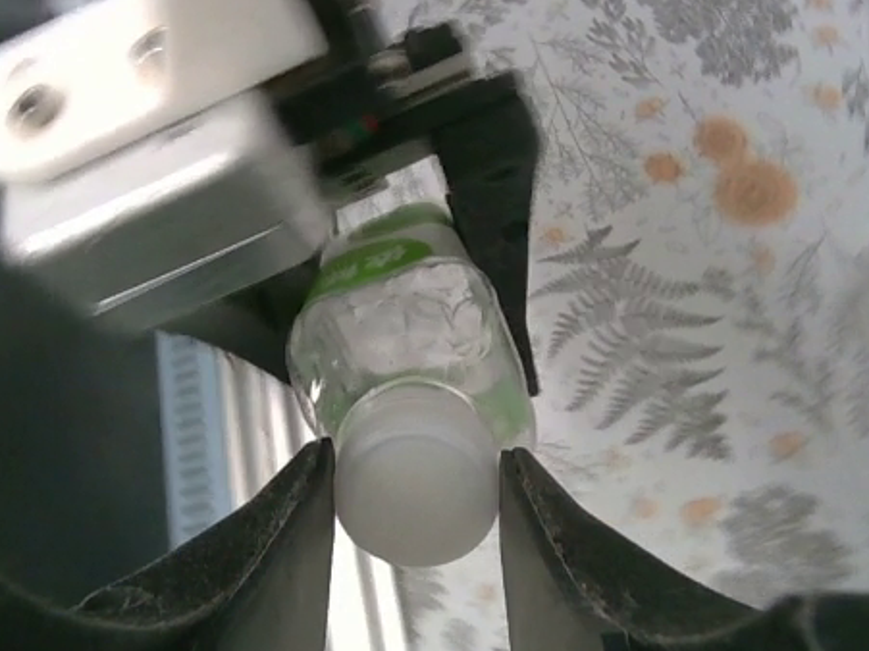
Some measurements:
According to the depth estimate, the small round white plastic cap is 13.7cm from the camera.
